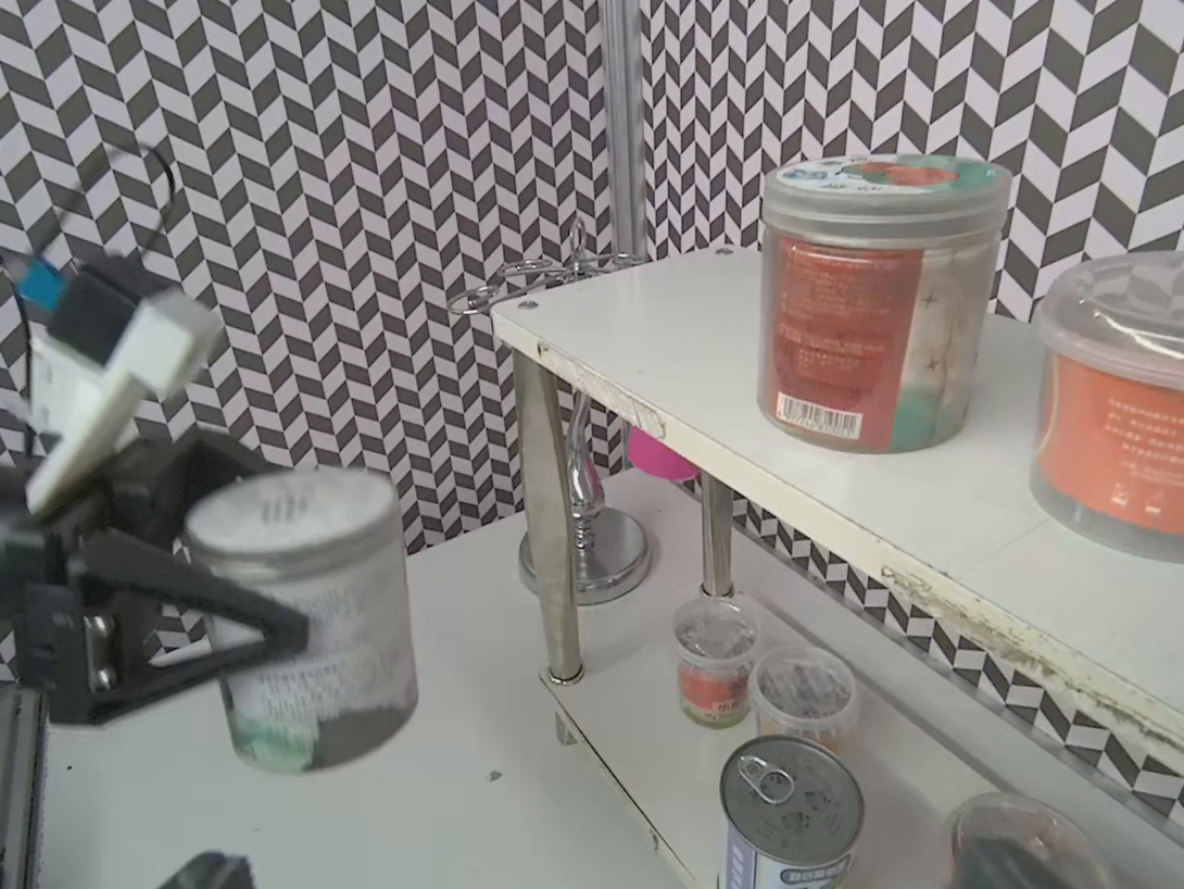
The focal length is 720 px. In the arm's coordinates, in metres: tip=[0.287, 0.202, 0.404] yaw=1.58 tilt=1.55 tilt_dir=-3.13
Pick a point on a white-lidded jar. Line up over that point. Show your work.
White-lidded jar: at (883, 230)
Spot straight below the gripper: below the picture
Error right in the picture ≈ 0.105 m
Error up in the picture ≈ 0.182 m
Picture right, in the arm's axes = (cos(yaw), sin(yaw)) = (cos(1.58), sin(1.58)) = (-0.009, 1.000)
Picture up, in the arm's axes = (-sin(yaw), cos(yaw)) = (-1.000, -0.009)
Move = error right * picture right + error up * picture up = 0.105 * (-0.009, 1.000) + 0.182 * (-1.000, -0.009) = (-0.183, 0.103) m
Goal = tip + move = (0.287, 0.202) + (-0.183, 0.103) = (0.104, 0.305) m
Length of the move = sqrt((-0.183)^2 + 0.103^2) = 0.210 m
Lined up already (within 0.02 m)? 0.210 >= 0.02, so no
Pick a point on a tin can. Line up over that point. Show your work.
Tin can: at (789, 788)
Spot straight below the gripper: below the picture
Error right in the picture ≈ 0.108 m
Error up in the picture ≈ 0.212 m
Picture right, in the arm's axes = (cos(yaw), sin(yaw)) = (cos(1.58), sin(1.58)) = (-0.009, 1.000)
Picture up, in the arm's axes = (-sin(yaw), cos(yaw)) = (-1.000, -0.009)
Move = error right * picture right + error up * picture up = 0.108 * (-0.009, 1.000) + 0.212 * (-1.000, -0.009) = (-0.213, 0.106) m
Goal = tip + move = (0.287, 0.202) + (-0.213, 0.106) = (0.074, 0.308) m
Length of the move = sqrt((-0.213)^2 + 0.106^2) = 0.238 m
Lined up already (within 0.02 m)? 0.238 >= 0.02, so no
